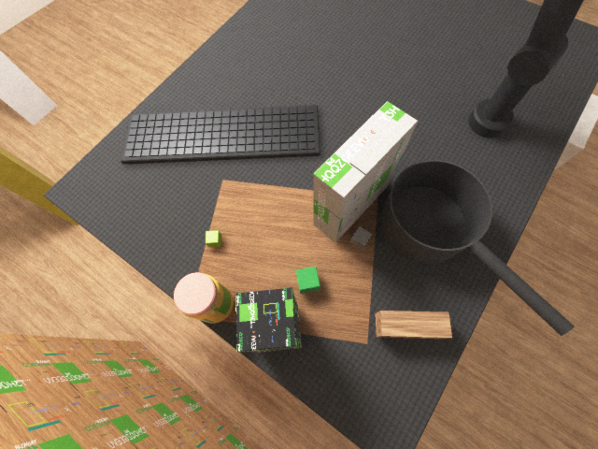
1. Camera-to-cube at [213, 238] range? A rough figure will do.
Maybe 0.63 m.
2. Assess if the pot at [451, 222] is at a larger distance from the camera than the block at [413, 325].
Yep
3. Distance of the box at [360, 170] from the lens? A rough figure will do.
Roughly 0.47 m from the viewpoint.
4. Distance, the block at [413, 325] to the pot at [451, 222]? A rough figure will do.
~0.23 m
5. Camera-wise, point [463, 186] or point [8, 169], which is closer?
Point [463, 186] is closer to the camera.
